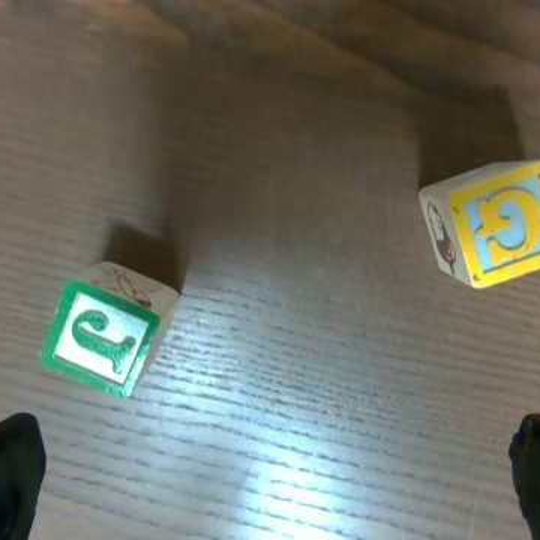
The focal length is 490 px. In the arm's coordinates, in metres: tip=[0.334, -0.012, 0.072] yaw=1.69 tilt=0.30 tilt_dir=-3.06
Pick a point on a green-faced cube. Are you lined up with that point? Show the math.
Green-faced cube: pixel (114, 309)
Where the gripper would land: (268, 329)
Offset right in the picture ≈ -0.046 m
Offset up in the picture ≈ 0.015 m
Picture right, in the arm's axes = (cos(yaw), sin(yaw)) = (cos(1.69), sin(1.69)) = (-0.119, 0.993)
Picture up, in the arm's axes = (-sin(yaw), cos(yaw)) = (-0.993, -0.119)
Move = offset right × picture right + offset up × picture up = -0.046 × (-0.119, 0.993) + 0.015 × (-0.993, -0.119) = (-0.009, -0.047) m
Target = tip + move = (0.334, -0.012) + (-0.009, -0.047) = (0.325, -0.059) m
Length of the move = √((-0.009)² + (-0.047)²) = 0.048 m
Lined up (within 0.02 m)? 0.048 ≥ 0.02, so no
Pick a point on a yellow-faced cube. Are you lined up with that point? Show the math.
Yellow-faced cube: pixel (491, 209)
Where the gripper would land: (268, 329)
Offset right in the picture ≈ 0.063 m
Offset up in the picture ≈ 0.045 m
Picture right, in the arm's axes = (cos(yaw), sin(yaw)) = (cos(1.69), sin(1.69)) = (-0.119, 0.993)
Picture up, in the arm's axes = (-sin(yaw), cos(yaw)) = (-0.993, -0.119)
Move = offset right × picture right + offset up × picture up = 0.063 × (-0.119, 0.993) + 0.045 × (-0.993, -0.119) = (-0.052, 0.057) m
Target = tip + move = (0.334, -0.012) + (-0.052, 0.057) = (0.282, 0.045) m
Length of the move = √((-0.052)² + 0.057²) = 0.077 m
Lined up (within 0.02 m)? 0.077 ≥ 0.02, so no
